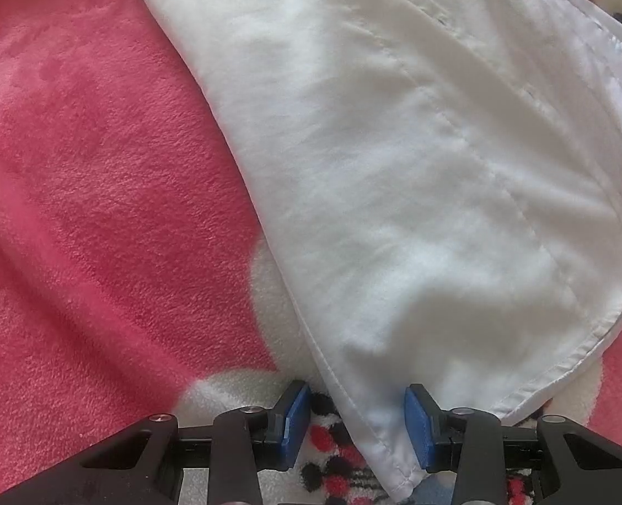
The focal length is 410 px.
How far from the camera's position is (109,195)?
14.4 cm

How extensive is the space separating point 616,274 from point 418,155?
14.7 cm

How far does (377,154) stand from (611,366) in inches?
7.01

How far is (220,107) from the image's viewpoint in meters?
0.168

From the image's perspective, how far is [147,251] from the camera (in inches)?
5.55

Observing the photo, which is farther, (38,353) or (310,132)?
(310,132)

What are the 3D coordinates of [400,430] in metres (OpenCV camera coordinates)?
(0.031, 0.063, 0.135)

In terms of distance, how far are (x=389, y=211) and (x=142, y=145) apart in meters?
0.105

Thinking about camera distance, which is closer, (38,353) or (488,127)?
(38,353)

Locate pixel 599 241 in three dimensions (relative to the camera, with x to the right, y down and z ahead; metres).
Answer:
(0.173, -0.011, 0.208)

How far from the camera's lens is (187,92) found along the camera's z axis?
0.169 meters

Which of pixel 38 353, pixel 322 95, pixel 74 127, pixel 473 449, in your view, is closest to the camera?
pixel 473 449

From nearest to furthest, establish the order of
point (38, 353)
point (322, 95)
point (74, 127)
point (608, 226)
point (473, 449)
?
point (473, 449) < point (38, 353) < point (74, 127) < point (322, 95) < point (608, 226)

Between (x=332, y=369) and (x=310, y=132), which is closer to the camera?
(x=332, y=369)

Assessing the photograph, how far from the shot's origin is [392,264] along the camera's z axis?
161mm

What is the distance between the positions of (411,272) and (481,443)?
0.295ft

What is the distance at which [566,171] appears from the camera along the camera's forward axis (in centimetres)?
22.1

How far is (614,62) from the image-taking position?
1.203 ft

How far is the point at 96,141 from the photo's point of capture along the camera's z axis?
0.490 feet

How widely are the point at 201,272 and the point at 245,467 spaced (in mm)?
83

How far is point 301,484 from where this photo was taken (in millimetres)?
131

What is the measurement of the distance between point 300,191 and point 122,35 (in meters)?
0.127

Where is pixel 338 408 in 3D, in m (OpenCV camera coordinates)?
(0.009, 0.053, 0.134)
